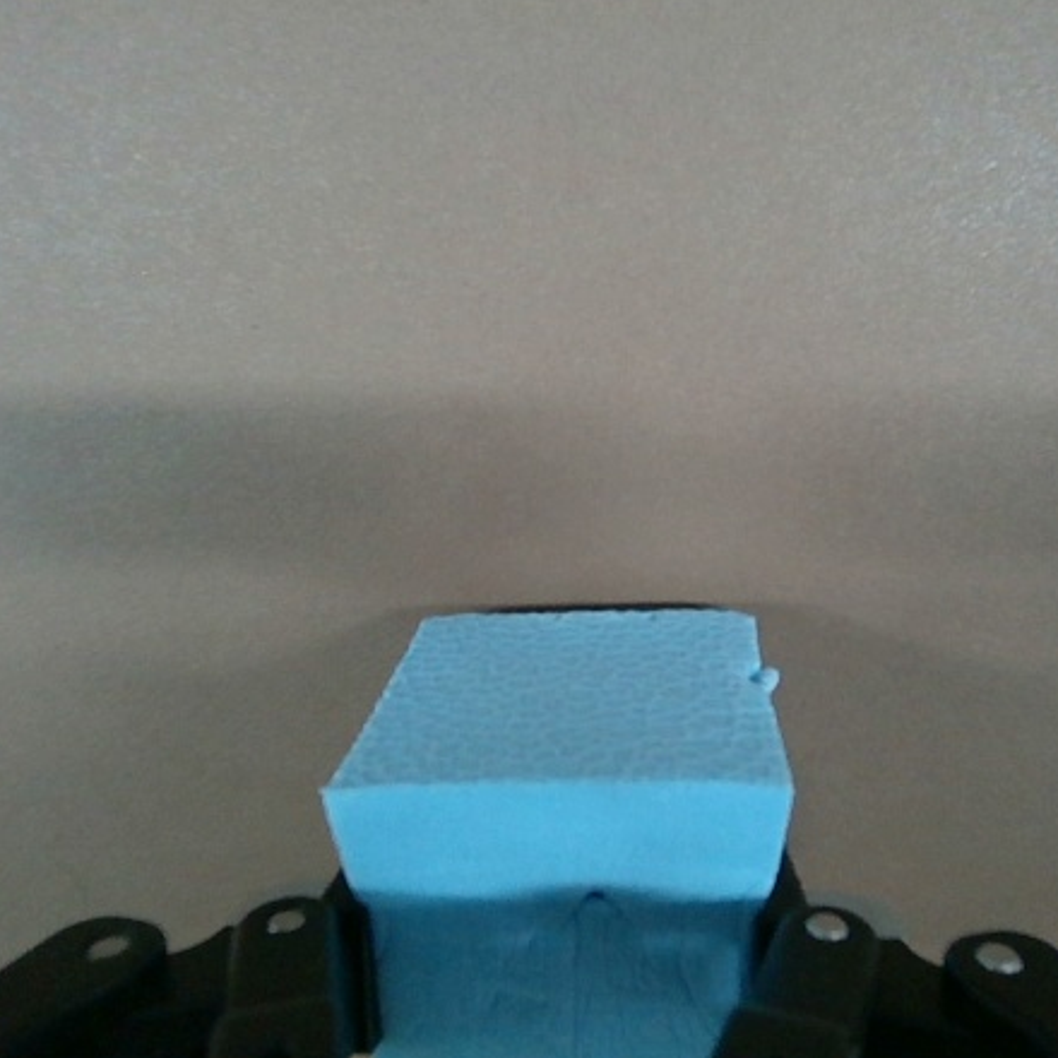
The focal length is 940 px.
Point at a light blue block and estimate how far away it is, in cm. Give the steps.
Location: (561, 794)
Opposite edges: (340, 852), (780, 852)
Apparent size = 780 − 340 = 440 px
Physical size ≈ 5.5 cm
Distance from the camera = focal length × physical size / apparent size = 940 × 5.5 / 440 = 11.8 cm
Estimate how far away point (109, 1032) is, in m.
0.101
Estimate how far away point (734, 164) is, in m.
0.154
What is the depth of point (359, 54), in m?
0.152
